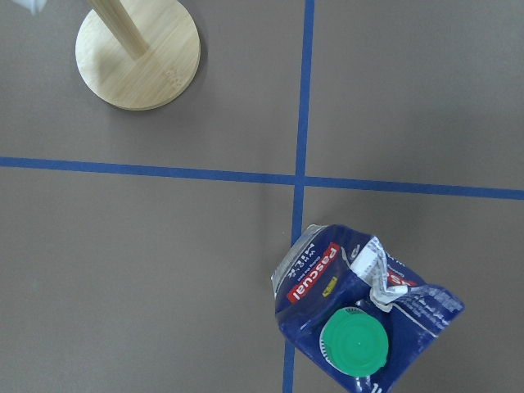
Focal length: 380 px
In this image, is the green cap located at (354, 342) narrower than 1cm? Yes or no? No.
